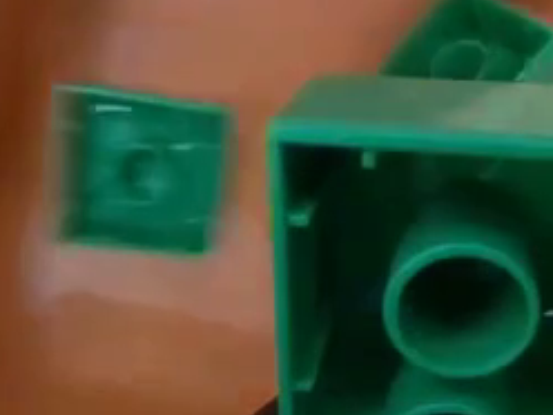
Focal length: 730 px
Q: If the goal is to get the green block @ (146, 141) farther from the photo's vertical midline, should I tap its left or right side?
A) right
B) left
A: A)
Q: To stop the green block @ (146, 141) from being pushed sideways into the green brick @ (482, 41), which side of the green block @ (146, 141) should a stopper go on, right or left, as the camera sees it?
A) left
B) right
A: B)
